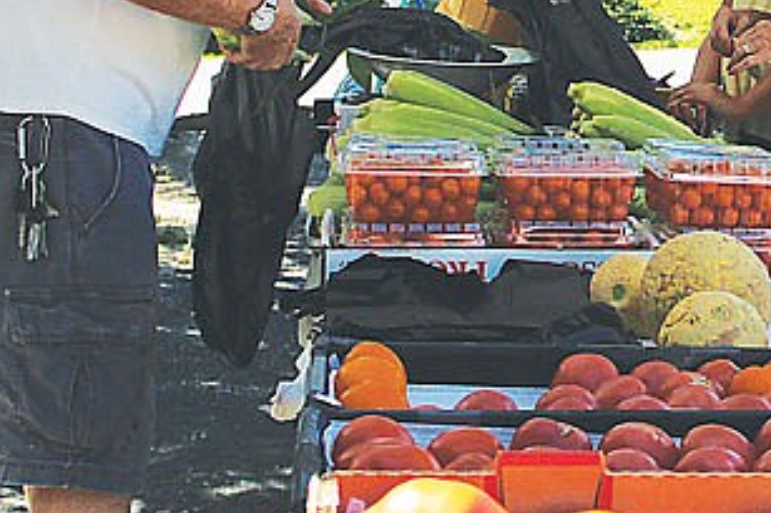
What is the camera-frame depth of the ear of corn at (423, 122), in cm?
413.3
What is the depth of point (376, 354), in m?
2.586
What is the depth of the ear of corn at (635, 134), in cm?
424.6
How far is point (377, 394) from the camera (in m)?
2.458
